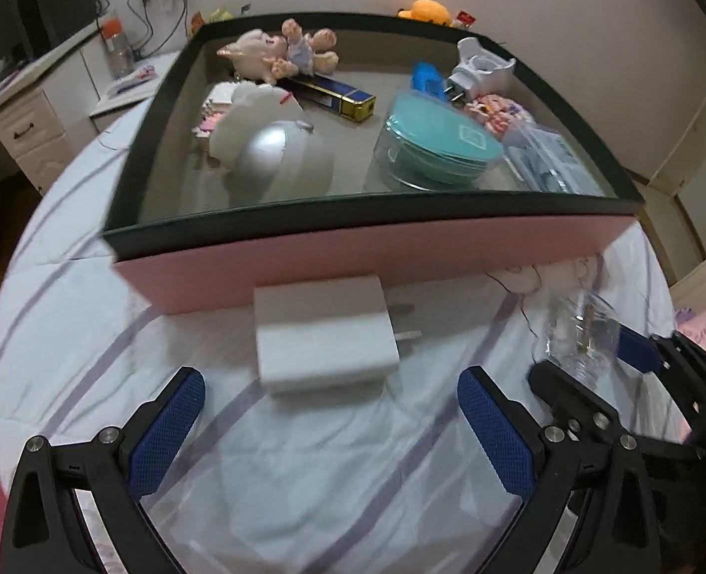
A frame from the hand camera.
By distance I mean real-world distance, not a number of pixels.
The segment joining the spot at (253,451) and the spot at (186,508) has a length of 4 centimeters.
The camera's distance to the spot at (319,167) comes out to 11 centimeters.
Of the spot at (507,442) and the spot at (433,32), the lower depth value goes to the spot at (507,442).
From the lens, the spot at (187,394) is about 9 centimeters away.
From the lens, the spot at (253,451) is about 10 centimeters away.
The z-distance from the camera to the spot at (440,113) is 15 centimeters.
